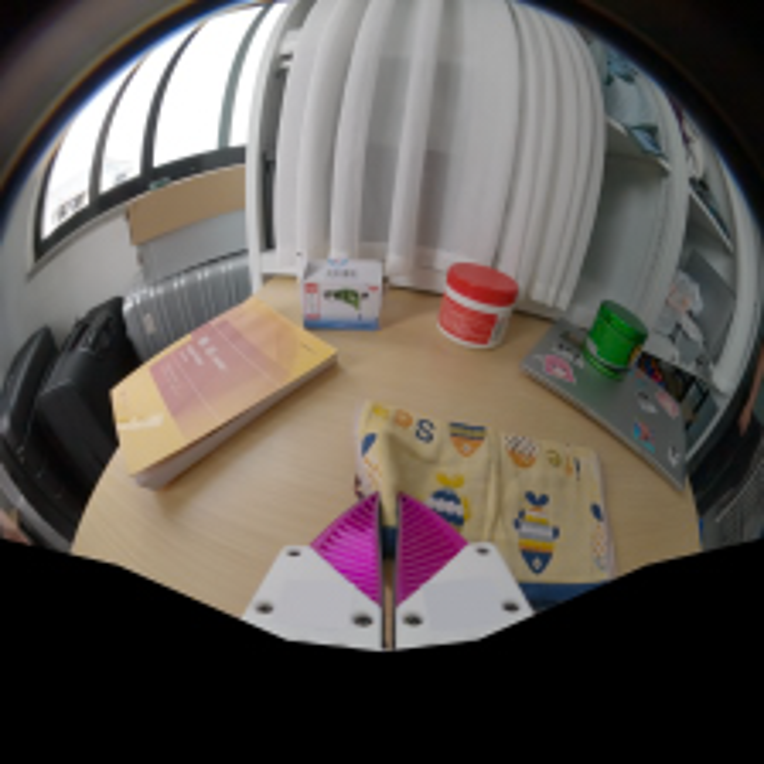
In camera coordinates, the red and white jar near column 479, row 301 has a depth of 334 millimeters.
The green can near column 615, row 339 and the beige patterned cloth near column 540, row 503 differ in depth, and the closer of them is the beige patterned cloth.
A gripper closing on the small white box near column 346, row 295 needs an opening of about 97 millimeters.
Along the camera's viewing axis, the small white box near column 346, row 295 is 353 millimeters out.
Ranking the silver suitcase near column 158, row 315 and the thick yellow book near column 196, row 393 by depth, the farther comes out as the silver suitcase.
